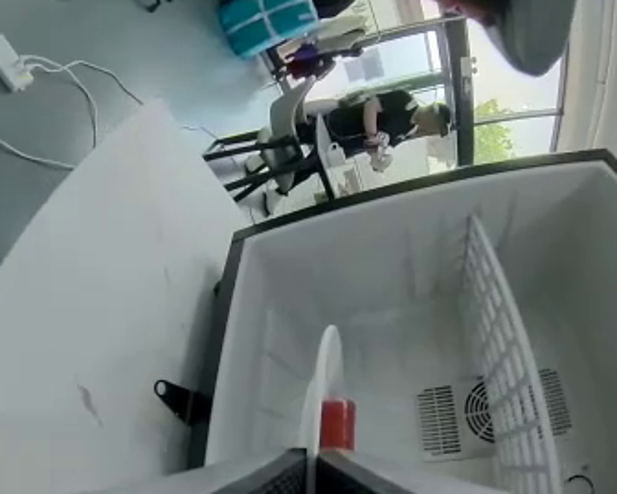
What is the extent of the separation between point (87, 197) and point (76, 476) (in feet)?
0.714

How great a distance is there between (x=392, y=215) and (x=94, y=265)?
0.928 ft

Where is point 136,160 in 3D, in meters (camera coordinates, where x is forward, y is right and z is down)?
(0.270, -0.178, -0.098)

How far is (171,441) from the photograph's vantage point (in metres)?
0.193

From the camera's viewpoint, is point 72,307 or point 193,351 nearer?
point 72,307

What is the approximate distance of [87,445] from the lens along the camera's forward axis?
0.430 feet

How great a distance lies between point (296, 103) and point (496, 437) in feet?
5.544

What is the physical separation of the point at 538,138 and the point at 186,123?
537.9 centimetres

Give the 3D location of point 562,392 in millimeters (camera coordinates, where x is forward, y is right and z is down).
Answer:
(238, 325, 163)

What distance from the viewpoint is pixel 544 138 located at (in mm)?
3996

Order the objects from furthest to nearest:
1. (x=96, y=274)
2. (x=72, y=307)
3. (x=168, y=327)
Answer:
(x=168, y=327) > (x=96, y=274) > (x=72, y=307)

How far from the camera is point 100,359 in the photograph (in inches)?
6.75

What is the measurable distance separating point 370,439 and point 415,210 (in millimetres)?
292

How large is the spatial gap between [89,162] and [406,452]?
1.535 ft

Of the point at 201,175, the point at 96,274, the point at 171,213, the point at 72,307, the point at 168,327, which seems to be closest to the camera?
the point at 72,307

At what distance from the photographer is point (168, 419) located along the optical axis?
20.1 cm

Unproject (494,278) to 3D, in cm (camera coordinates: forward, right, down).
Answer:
(24.0, 18.3, 2.3)

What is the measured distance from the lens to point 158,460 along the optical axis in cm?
17.3

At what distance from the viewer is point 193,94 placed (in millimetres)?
2098

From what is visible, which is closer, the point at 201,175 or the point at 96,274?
the point at 96,274

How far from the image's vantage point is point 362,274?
14.17 inches

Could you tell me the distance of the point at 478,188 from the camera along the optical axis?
255mm

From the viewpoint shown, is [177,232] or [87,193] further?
[177,232]
